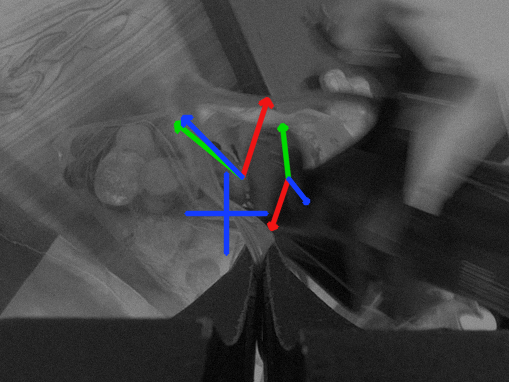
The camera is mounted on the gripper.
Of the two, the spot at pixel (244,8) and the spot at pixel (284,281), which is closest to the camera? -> the spot at pixel (284,281)
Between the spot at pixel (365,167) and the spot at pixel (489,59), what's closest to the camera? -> the spot at pixel (489,59)
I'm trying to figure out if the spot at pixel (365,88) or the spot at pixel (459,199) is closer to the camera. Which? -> the spot at pixel (459,199)
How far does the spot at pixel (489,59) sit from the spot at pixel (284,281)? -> 7.3 centimeters
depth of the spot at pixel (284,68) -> 41.1 centimeters
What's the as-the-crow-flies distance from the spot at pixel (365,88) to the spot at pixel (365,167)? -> 31.2 centimeters
